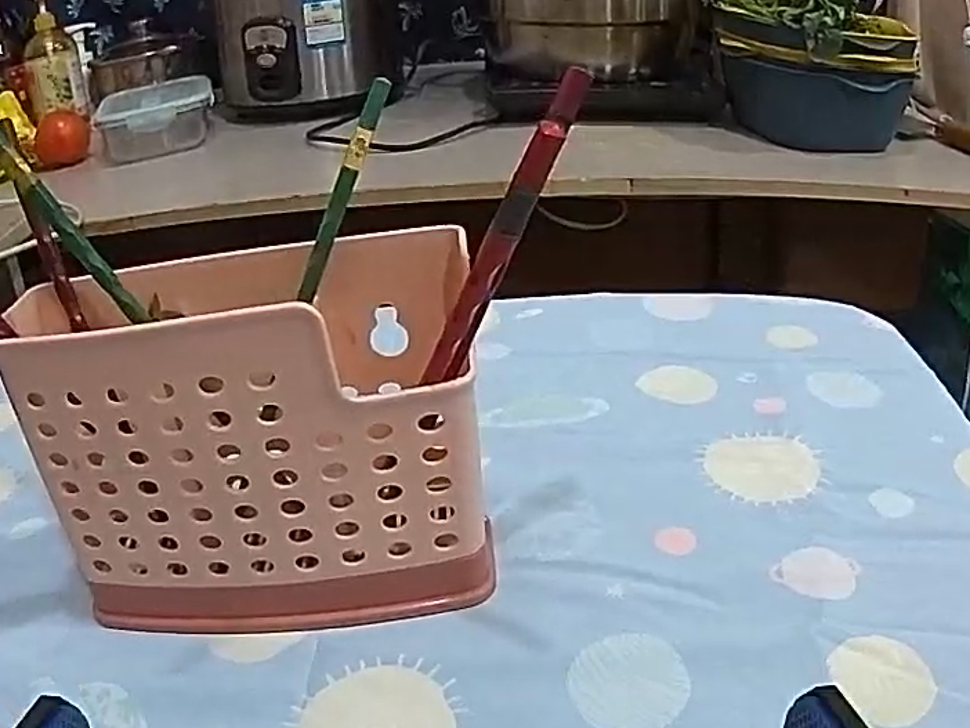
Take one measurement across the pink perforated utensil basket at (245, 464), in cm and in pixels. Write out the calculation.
Physical span: about 15.9 cm
Edge pixels: (222, 254), (269, 630)
Span in the image = sqrt((269 - 222)^2 + (630 - 254)^2) = 379 px
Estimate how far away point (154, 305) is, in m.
0.34
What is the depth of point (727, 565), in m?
0.36
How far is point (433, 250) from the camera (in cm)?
33.3
